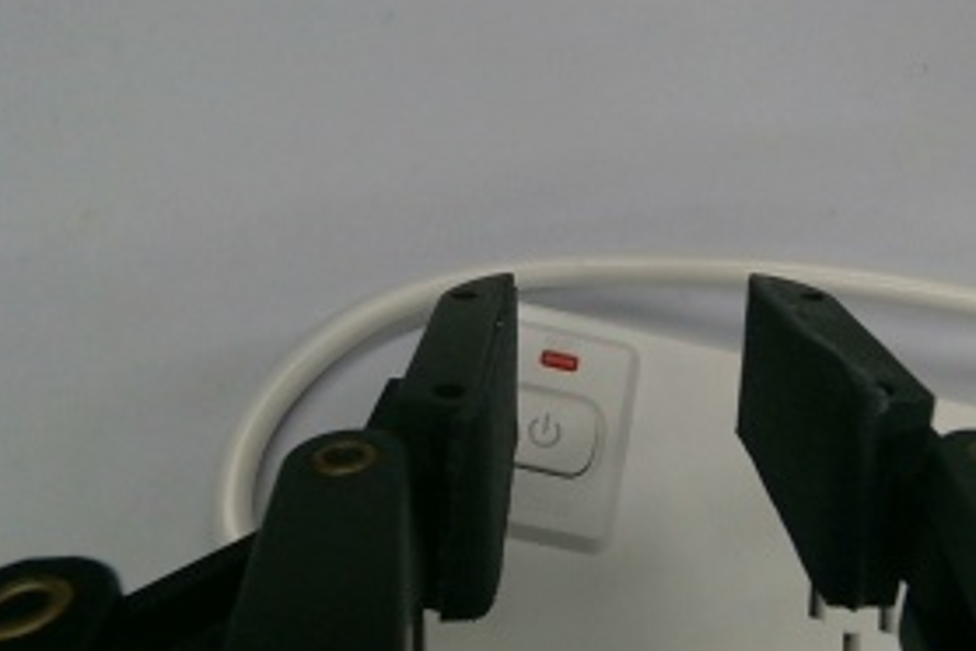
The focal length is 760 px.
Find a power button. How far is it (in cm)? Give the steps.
Pixel: (557, 414)
Opposite edges: (555, 474), (559, 393)
Apparent size = √((559 − 555)² + (474 − 393)²) = 81 px
Real size ≈ 1.4 cm
Distance from the camera = focal length × real size ÷ apparent size = 760 × 1.4 ÷ 81 = 13.1 cm
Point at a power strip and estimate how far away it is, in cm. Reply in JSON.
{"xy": [655, 642], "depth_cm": 12.5}
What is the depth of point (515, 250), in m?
0.178
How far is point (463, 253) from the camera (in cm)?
17.6
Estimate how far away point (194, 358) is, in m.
0.158
